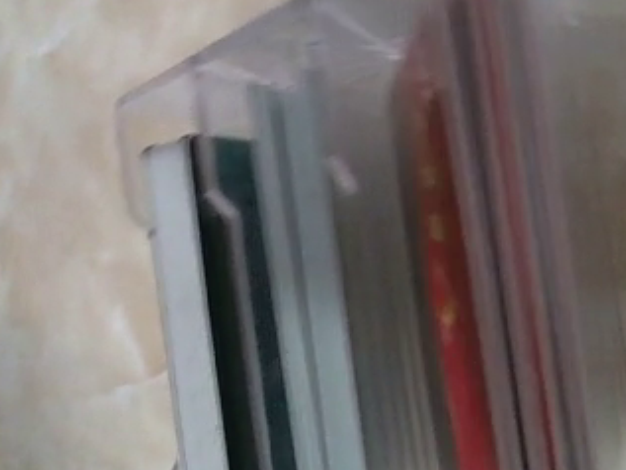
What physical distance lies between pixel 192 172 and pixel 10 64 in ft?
0.608

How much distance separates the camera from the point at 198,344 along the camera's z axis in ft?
0.414

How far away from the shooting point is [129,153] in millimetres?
233

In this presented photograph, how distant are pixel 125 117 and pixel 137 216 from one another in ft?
0.099

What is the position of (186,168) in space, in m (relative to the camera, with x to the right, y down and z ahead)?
(-0.021, -0.011, 0.126)

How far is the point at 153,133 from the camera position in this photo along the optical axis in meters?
0.225

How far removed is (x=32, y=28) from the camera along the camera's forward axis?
266 millimetres

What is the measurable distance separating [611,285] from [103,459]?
0.596ft

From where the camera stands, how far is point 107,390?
252mm

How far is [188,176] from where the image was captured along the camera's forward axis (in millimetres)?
126

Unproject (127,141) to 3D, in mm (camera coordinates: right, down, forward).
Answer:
(-56, -28, 233)

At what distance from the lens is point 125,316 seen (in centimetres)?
24.2

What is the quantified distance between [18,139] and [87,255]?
58mm

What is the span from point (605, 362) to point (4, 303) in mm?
229

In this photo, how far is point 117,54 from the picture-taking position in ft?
0.766

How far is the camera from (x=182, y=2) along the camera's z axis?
21.1 cm

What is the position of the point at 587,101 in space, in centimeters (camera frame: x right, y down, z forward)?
(4.9, -2.4, 13.9)
